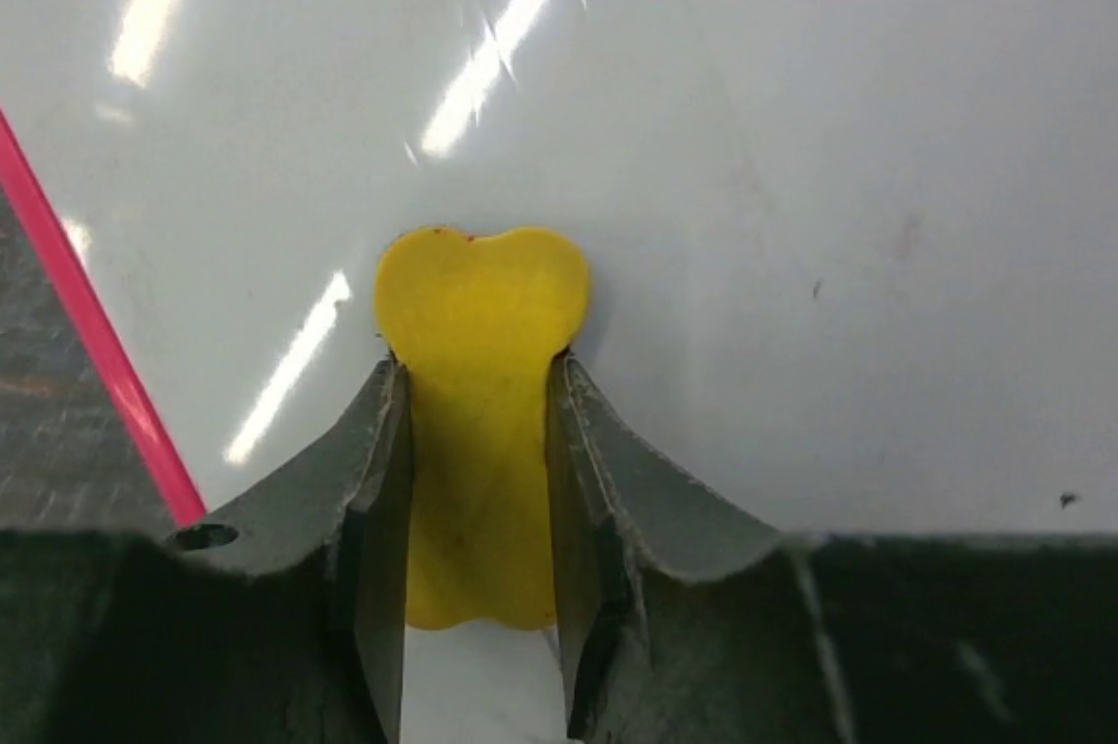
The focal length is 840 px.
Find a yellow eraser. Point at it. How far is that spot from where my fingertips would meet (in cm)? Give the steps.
Where the fingertips would meet: at (484, 378), depth ~ 15.0 cm
Yellow eraser: at (477, 295), depth ~ 13.9 cm
Forward = object depth - fingertip depth = 13.9 - 15.0 = -1.1 cm
Right of the fingertips ~ -0.1 cm
Down from the fingertips ~ -1.5 cm
Straight-line distance = sqrt(forward**2 + right**2 + down**2) = sqrt((-1.1)**2 + (-0.1)**2 + (-1.5)**2) = 1.9 cm
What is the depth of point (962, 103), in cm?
15.9
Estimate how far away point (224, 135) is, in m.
0.154
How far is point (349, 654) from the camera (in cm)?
7.0
